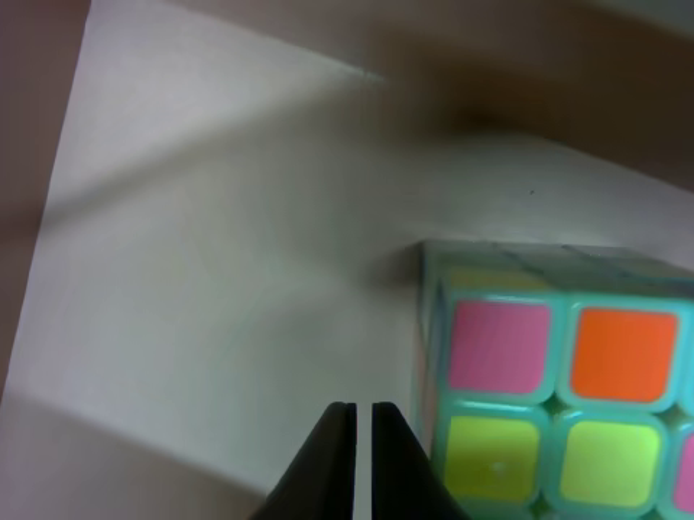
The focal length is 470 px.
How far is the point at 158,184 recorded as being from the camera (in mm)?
133

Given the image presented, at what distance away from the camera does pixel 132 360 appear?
0.143 meters

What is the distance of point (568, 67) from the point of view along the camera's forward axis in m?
0.117

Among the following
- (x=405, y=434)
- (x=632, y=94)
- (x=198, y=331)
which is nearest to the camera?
(x=405, y=434)

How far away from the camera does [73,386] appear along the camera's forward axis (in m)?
0.146

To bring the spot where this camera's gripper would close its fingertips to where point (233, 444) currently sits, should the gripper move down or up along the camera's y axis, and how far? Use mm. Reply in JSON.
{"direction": "down", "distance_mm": 22}

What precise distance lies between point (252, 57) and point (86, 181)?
0.195ft

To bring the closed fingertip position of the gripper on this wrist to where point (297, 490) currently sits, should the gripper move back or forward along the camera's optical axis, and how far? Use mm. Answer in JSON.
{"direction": "back", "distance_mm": 35}

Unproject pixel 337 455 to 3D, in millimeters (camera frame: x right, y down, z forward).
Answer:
(-1, 29, 71)

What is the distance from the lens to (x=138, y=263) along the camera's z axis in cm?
13.7

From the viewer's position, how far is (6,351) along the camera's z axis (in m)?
0.142

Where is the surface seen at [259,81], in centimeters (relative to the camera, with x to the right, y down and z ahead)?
(-2.3, -4.8, 12.5)

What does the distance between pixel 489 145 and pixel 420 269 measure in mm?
38

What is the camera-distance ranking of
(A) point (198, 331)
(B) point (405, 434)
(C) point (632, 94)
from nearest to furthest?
(B) point (405, 434) < (C) point (632, 94) < (A) point (198, 331)

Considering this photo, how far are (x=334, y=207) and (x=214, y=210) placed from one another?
0.034m

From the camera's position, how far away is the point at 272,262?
134 millimetres

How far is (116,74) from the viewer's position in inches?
5.05

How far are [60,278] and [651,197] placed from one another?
0.551ft

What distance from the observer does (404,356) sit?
135 millimetres

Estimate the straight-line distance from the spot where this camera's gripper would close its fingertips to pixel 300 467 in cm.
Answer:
3.0

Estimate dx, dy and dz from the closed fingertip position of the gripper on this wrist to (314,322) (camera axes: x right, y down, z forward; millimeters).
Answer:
(-11, -16, 41)

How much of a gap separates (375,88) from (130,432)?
12.7cm

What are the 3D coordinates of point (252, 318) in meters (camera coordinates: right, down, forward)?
(-0.027, 0.017, 0.137)

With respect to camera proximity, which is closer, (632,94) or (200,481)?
(632,94)

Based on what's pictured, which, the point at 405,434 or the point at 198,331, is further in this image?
the point at 198,331

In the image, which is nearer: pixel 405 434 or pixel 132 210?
pixel 405 434

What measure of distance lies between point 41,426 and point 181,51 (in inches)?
4.86
